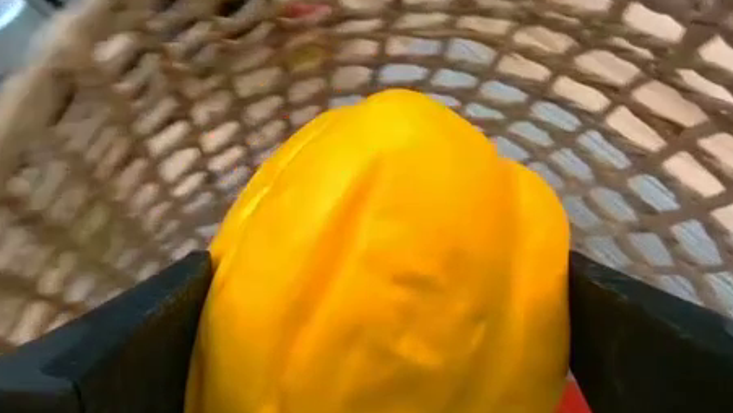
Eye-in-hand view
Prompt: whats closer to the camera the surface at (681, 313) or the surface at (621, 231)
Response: The surface at (681, 313)

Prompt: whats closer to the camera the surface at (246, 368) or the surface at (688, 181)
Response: The surface at (246, 368)

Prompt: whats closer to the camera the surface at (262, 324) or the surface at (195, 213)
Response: The surface at (262, 324)

